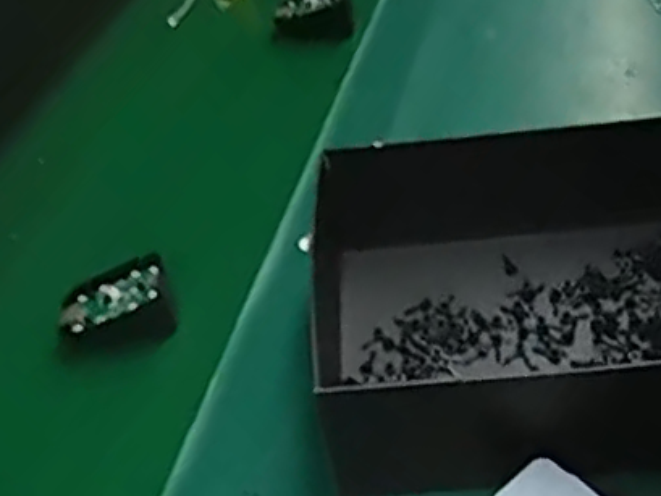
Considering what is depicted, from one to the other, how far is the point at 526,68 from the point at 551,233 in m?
0.233

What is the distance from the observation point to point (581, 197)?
22.72 inches

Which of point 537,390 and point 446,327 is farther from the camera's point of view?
point 446,327

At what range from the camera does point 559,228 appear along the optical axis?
592 mm

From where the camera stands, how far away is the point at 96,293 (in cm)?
59.3

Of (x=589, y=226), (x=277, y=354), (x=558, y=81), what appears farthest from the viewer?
(x=558, y=81)

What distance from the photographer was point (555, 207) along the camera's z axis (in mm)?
585

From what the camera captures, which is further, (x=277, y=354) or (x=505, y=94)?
(x=505, y=94)

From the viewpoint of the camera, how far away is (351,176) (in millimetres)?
566

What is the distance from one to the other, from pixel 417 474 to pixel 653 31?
0.464 metres

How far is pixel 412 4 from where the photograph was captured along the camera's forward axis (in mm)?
825

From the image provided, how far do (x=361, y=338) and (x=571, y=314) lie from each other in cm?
12.3

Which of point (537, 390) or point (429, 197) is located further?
point (429, 197)

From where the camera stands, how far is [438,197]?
582 millimetres

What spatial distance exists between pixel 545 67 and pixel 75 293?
0.413m

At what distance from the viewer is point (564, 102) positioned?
2.471ft

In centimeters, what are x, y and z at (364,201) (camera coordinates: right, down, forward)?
(2.1, -2.8, 57.5)

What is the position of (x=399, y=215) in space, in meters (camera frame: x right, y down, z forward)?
(0.043, -0.020, 0.584)

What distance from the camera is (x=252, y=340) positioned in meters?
0.552

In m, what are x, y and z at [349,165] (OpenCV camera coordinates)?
(0.012, -0.049, 0.563)

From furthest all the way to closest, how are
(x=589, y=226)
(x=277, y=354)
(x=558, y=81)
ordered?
(x=558, y=81) > (x=589, y=226) > (x=277, y=354)

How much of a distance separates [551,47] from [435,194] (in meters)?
0.264

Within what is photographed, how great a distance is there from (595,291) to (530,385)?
0.495 ft
